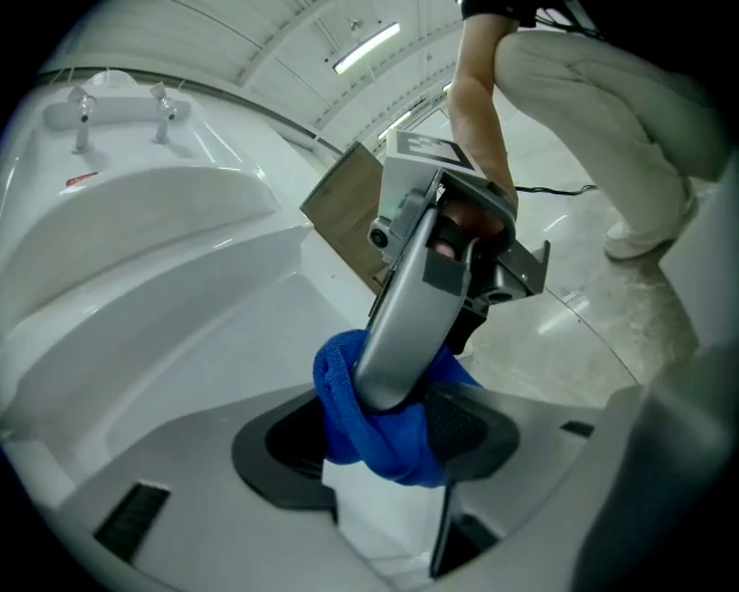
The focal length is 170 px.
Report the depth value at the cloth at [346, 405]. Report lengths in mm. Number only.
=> 53
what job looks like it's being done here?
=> probably wiping down a white tub
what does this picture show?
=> a gripper holds a blue cloth next to a white tub with two metal fixtures on its rim, while a person in light pants reaches in with another gray device.
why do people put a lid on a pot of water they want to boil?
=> it keeps heat in so it boils faster
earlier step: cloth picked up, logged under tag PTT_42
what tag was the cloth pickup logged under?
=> PTT_42
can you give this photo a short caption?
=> a blue cloth held in a gripper beside a white tub.
